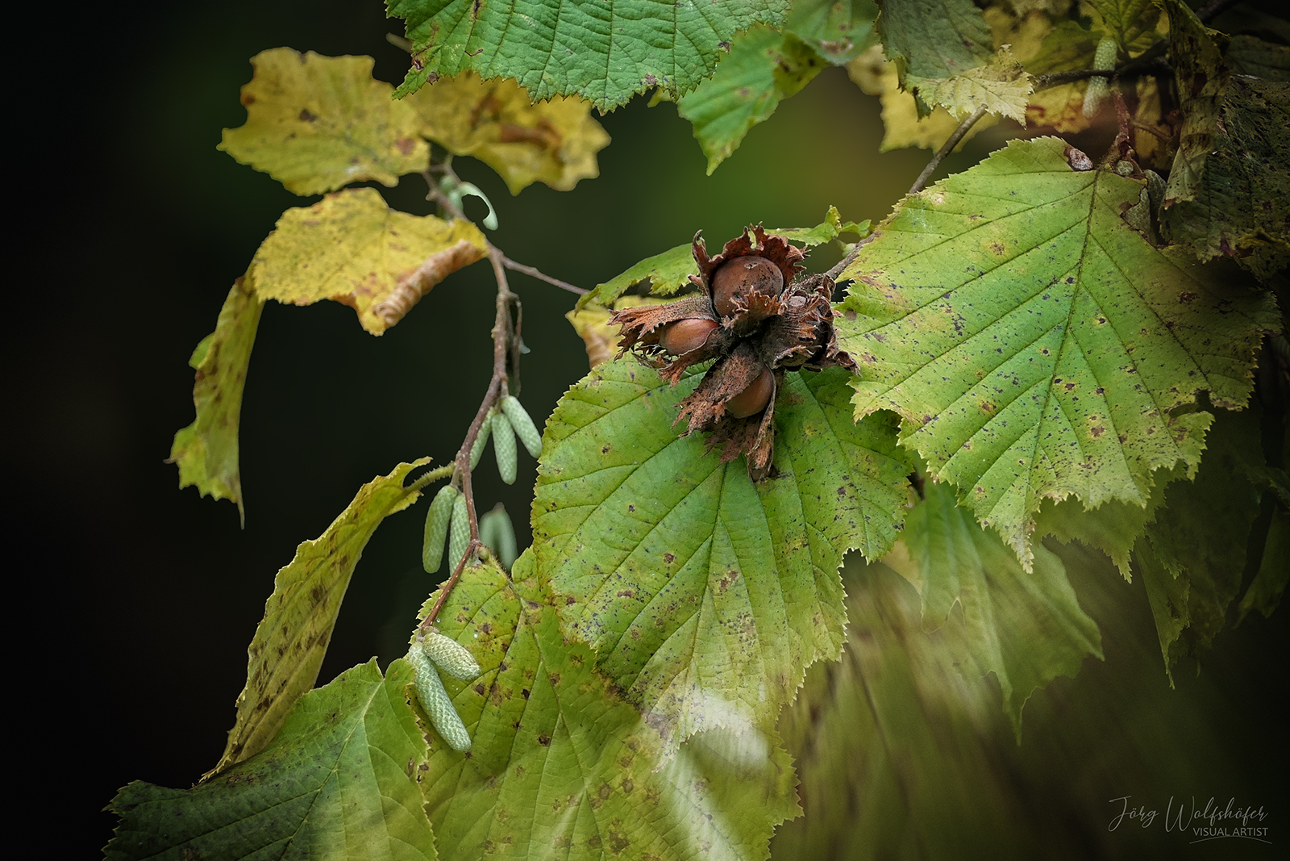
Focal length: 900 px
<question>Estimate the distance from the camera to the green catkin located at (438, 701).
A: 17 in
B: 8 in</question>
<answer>B</answer>
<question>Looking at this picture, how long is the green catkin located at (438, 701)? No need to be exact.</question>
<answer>1 in.</answer>
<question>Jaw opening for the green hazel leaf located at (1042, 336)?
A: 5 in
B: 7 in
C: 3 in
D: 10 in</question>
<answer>C</answer>
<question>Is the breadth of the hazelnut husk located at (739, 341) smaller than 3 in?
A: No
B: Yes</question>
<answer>B</answer>
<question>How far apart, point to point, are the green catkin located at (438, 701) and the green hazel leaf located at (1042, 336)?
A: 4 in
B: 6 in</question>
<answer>B</answer>
